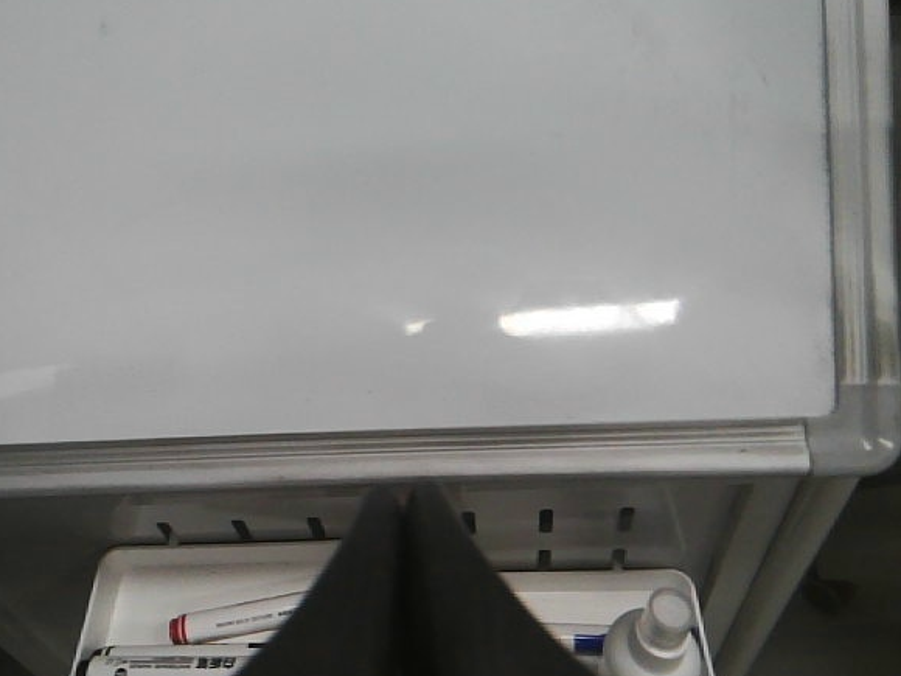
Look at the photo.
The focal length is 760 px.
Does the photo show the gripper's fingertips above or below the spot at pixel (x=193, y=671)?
above

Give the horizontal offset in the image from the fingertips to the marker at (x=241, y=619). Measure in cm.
8.3 cm to the left

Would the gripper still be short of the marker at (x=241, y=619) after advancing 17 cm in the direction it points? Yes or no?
yes

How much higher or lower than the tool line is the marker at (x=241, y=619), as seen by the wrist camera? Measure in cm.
19.9 cm down

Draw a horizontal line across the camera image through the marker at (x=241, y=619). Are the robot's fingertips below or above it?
above

